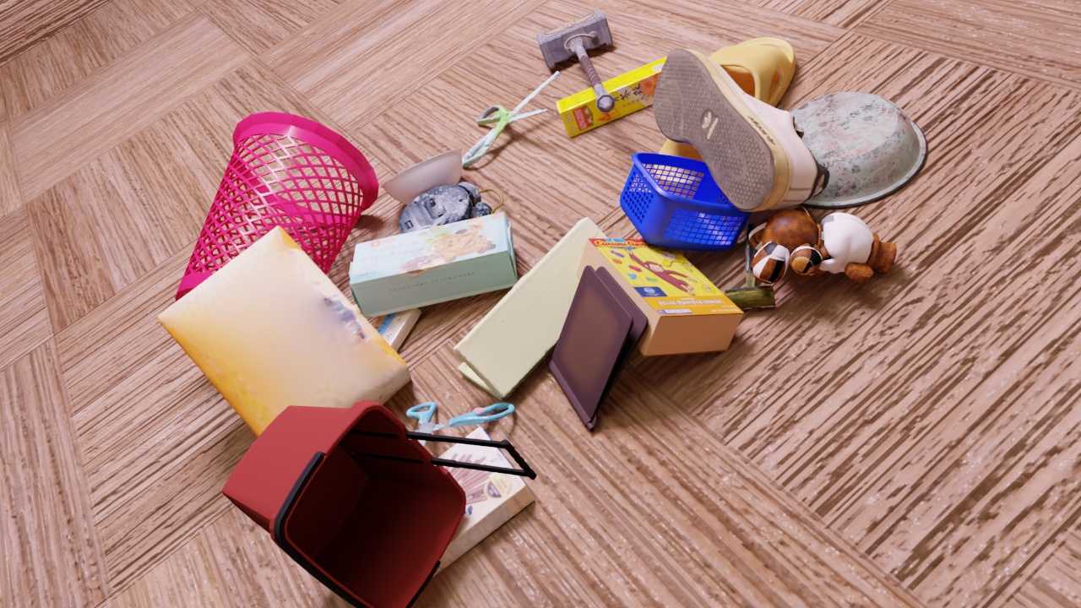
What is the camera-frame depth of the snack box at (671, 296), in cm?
68.8
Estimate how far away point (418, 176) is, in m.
0.933
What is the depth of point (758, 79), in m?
0.817
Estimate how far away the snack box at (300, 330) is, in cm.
74.2
